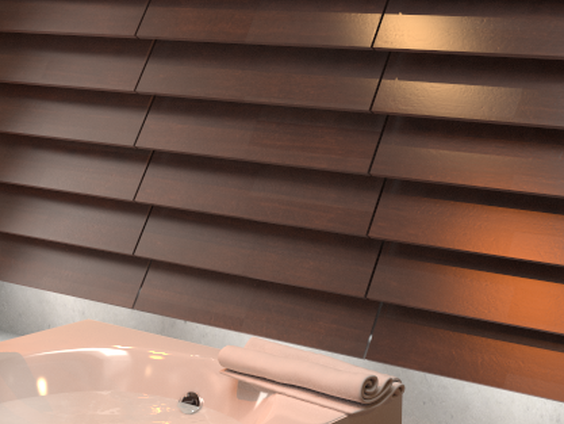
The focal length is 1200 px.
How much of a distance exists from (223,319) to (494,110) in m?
1.25

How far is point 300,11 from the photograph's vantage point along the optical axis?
148 inches

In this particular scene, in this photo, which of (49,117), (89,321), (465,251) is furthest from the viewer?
(49,117)

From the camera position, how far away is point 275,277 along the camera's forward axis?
3.89 metres

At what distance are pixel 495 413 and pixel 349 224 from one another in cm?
72

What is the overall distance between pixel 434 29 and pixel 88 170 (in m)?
1.55

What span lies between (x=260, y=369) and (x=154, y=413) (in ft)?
0.87

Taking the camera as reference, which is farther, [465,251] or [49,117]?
[49,117]

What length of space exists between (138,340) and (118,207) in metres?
1.68

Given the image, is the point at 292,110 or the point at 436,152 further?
the point at 292,110

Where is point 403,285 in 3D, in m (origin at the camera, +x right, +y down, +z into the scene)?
(0.37, 0.22, 3.61)

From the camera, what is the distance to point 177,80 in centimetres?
408

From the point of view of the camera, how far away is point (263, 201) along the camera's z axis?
12.9 feet

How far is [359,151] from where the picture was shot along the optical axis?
366 centimetres

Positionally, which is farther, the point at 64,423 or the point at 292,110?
the point at 292,110

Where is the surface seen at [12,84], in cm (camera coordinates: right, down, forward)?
(-102, -49, 472)

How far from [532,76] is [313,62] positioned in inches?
30.5

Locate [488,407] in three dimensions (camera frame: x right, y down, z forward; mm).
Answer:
(628, 591, 3651)

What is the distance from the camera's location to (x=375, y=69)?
363 cm

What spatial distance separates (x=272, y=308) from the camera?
13.0 feet

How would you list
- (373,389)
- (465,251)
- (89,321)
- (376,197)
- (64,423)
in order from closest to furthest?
1. (373,389)
2. (64,423)
3. (89,321)
4. (465,251)
5. (376,197)

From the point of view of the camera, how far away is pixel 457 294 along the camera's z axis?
349cm

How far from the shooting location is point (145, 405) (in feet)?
8.55
